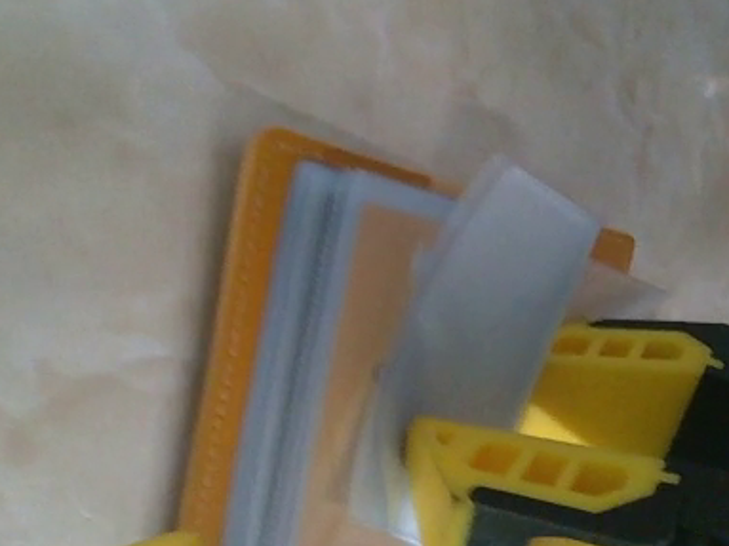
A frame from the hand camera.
1. How much further from the camera does the point at [558, 322] appear to be than the point at [284, 470] in metres?
0.048 m
2. The point at [613, 280] closer than the point at [724, 371]? True or false?
False
3. How far from the camera would you say the point at [103, 449] is in metres?
0.140 m
4. From where this photo was taken, how far away is the point at [305, 252] in metres?
0.155 m
